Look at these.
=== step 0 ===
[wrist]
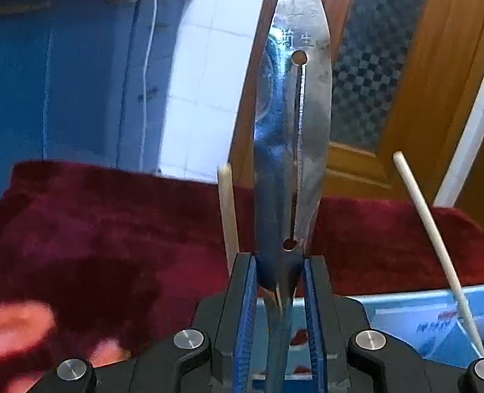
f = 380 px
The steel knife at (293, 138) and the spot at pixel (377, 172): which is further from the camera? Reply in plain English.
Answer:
In this photo, of the steel knife at (293, 138) and the spot at pixel (377, 172), the more distant one is the spot at pixel (377, 172).
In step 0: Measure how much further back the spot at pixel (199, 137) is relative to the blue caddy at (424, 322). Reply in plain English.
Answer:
The difference in camera distance, the spot at pixel (199, 137) minus the blue caddy at (424, 322), is 1.37 m.
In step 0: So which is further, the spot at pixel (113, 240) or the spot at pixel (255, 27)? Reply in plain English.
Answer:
Given the spot at pixel (113, 240) and the spot at pixel (255, 27), the farther one from the lens is the spot at pixel (255, 27).
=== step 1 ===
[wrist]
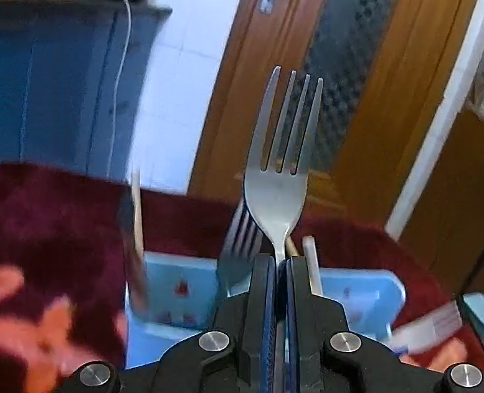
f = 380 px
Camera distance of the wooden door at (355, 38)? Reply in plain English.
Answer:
The camera sees the wooden door at (355, 38) at a depth of 1.31 m.
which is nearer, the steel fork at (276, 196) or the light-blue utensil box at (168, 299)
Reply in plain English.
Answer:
Of the steel fork at (276, 196) and the light-blue utensil box at (168, 299), the lower depth value goes to the steel fork.
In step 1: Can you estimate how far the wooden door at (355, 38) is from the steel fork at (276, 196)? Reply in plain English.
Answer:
The segment joining the steel fork at (276, 196) and the wooden door at (355, 38) has a length of 1.37 m.
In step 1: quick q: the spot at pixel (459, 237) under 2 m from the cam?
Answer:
Yep.
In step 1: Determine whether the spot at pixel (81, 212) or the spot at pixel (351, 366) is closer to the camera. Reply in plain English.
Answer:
In the comparison between the spot at pixel (81, 212) and the spot at pixel (351, 366), the closer to the camera is the spot at pixel (351, 366).
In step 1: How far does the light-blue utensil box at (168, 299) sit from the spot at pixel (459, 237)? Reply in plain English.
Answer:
The actual distance between the spot at pixel (459, 237) and the light-blue utensil box at (168, 299) is close to 1.05 m.
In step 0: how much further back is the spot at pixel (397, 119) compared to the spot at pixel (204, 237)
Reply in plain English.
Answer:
From the viewpoint, the spot at pixel (397, 119) is farther than the spot at pixel (204, 237) by approximately 0.99 m.
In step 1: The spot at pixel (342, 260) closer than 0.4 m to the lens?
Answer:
Nope.
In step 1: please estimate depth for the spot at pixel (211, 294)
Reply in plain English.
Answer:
The distance from the camera to the spot at pixel (211, 294) is 0.25 m.
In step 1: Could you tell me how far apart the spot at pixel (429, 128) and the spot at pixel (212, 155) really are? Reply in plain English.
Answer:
The segment joining the spot at pixel (429, 128) and the spot at pixel (212, 155) has a length of 0.90 m.
